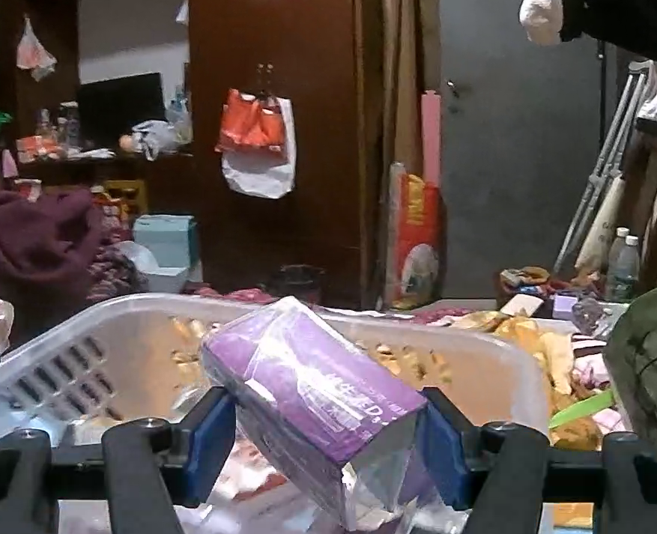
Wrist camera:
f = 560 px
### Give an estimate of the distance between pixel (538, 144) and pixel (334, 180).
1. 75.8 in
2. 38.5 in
2. 38.5 in

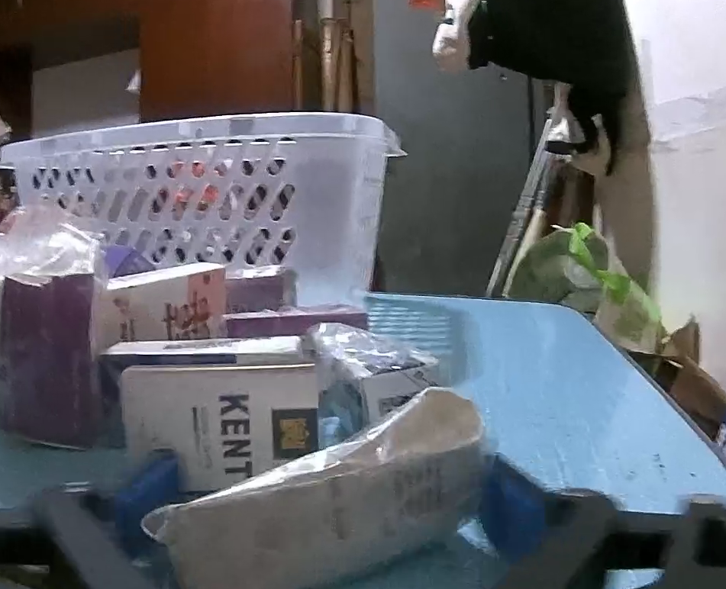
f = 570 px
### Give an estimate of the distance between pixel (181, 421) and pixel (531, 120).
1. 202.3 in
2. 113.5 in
2. 113.5 in

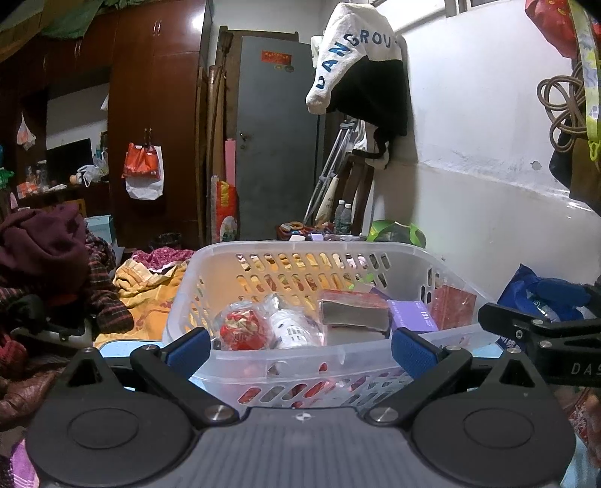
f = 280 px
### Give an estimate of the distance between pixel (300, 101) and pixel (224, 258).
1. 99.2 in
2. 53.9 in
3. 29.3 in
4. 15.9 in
1. 99.2 in

